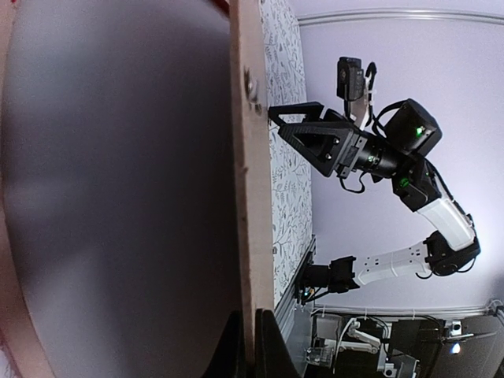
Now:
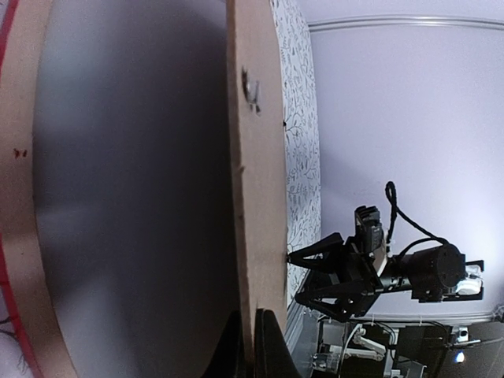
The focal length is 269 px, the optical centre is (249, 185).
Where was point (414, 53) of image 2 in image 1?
[406, 46]
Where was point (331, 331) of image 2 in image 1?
[325, 325]
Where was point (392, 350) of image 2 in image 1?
[385, 344]
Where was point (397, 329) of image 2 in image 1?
[390, 323]
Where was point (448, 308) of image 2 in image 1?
[440, 301]
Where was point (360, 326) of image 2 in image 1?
[354, 320]
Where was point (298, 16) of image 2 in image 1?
[287, 10]
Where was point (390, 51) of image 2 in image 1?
[381, 45]
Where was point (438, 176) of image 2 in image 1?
hidden
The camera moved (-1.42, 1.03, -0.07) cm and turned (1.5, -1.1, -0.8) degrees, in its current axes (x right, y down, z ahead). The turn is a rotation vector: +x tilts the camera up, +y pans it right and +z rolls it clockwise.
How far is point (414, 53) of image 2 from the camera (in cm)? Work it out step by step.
Same point in image 1: (406, 46)
Lens distortion: too large to triangulate
Depth by eye ≈ 68.9 cm
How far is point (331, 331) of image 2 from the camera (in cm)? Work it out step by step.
Same point in image 1: (325, 325)
Lens distortion: too large to triangulate
Depth by eye ≈ 96.9 cm
